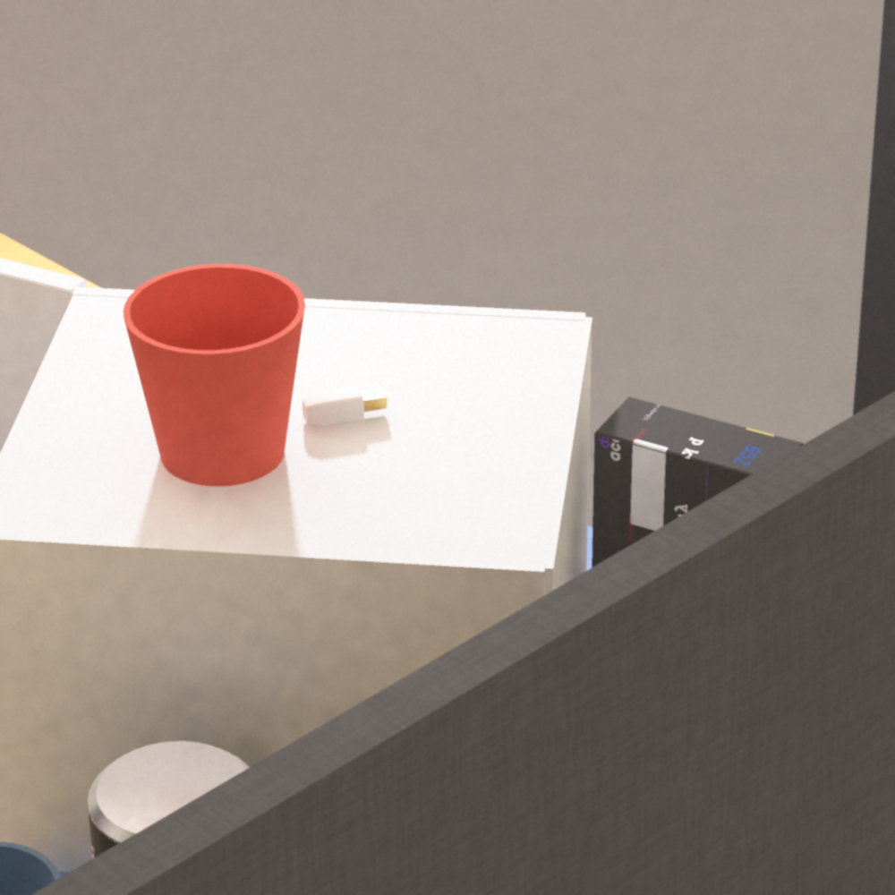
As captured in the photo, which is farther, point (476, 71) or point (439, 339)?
point (476, 71)

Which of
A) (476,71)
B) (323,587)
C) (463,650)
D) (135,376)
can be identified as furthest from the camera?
(476,71)

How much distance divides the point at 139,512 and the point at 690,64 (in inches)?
119.38

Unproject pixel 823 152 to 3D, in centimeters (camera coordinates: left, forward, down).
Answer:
(-51.2, 400.1, -40.1)

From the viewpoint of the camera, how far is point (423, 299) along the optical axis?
3.66m

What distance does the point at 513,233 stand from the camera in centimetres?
381.1

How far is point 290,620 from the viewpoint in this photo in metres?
1.29

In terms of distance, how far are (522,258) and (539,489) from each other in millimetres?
2446

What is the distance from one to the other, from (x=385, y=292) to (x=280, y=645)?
2394mm

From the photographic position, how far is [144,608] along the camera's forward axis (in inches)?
51.22

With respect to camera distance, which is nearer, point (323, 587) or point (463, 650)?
point (463, 650)

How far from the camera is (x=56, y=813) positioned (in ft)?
4.50

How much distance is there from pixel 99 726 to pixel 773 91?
116.57 inches

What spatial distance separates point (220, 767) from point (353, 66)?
10.005 ft

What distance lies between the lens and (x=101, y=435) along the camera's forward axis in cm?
136.3

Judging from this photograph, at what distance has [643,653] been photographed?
1.02 metres

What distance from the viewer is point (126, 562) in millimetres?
1289

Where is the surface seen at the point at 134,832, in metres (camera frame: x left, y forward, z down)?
(0.132, 1.241, 0.163)

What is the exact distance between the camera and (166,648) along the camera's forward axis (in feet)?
4.30

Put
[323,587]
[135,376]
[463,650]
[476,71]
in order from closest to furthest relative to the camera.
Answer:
[463,650] → [323,587] → [135,376] → [476,71]

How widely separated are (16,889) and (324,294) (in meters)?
2.42

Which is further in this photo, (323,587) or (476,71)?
(476,71)

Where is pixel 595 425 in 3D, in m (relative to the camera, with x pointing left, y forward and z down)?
(-0.172, 3.407, -0.025)
